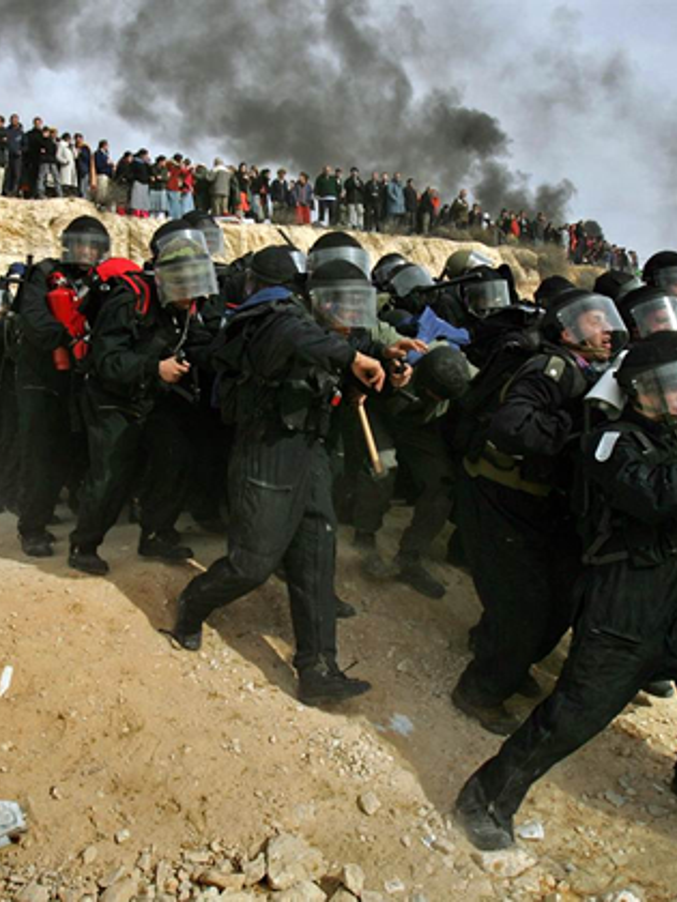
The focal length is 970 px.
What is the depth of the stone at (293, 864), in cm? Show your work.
Opposite edges: (264, 861), (322, 861)
Physical span ~ 20.2 cm
Span in pixels = 322 - 264 = 58 px
Depth = focal length * physical span / span in pixels = 970 * 20.2 / 58 = 337.8 cm
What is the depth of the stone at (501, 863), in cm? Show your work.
Opposite edges: (479, 867), (536, 860)
Physical span ~ 20.6 cm
Span in pixels = sqrt((536 - 479)**2 + (867 - 860)**2) = 57 px
Depth = focal length * physical span / span in pixels = 970 * 20.6 / 57 = 350.6 cm
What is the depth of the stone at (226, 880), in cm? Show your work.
Opposite edges: (201, 877), (245, 884)
Physical span ~ 15.2 cm
Span in pixels = sqrt((245 - 201)**2 + (884 - 877)**2) = 45 px
Depth = focal length * physical span / span in pixels = 970 * 15.2 / 45 = 327.6 cm
